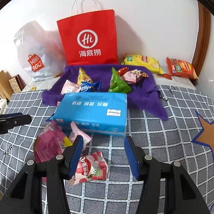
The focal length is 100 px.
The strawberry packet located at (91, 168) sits 14.9 centimetres from the camera.
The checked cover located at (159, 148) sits 18.7 centimetres from the camera.
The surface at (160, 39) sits 37.3 centimetres from the camera.
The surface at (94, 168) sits 15.0 centimetres from the camera.
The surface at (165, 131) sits 21.1 centimetres from the camera.
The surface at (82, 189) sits 13.6 centimetres from the camera.
